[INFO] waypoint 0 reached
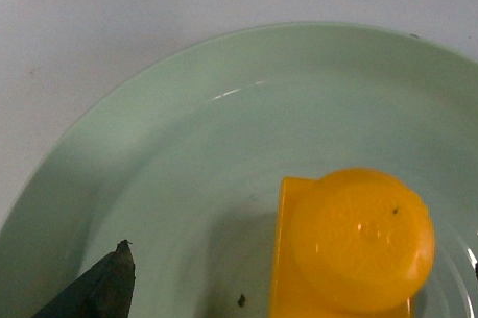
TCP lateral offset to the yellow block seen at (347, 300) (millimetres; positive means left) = -6
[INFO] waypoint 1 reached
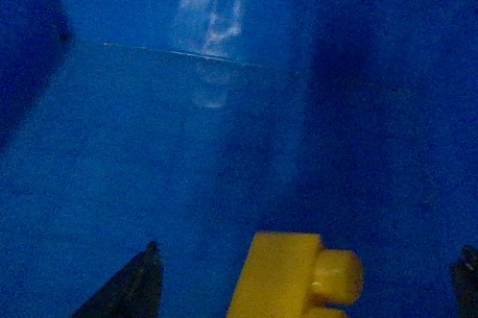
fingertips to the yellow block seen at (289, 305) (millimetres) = 95
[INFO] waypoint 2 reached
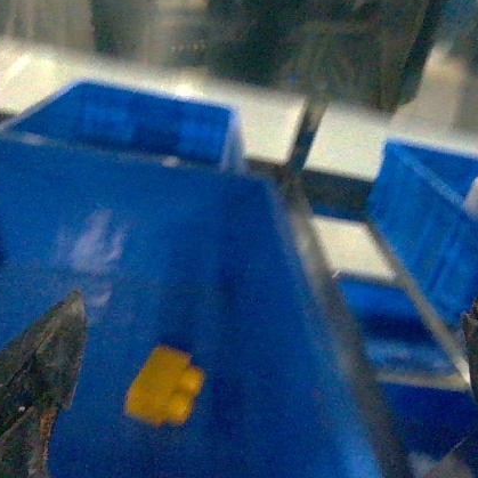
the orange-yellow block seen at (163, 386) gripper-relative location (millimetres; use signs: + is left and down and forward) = [71, 290, 216]
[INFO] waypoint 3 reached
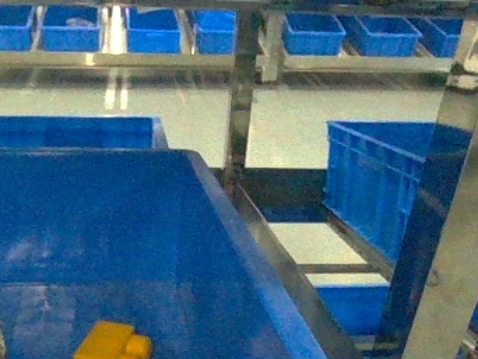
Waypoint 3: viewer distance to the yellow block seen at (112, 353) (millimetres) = 507
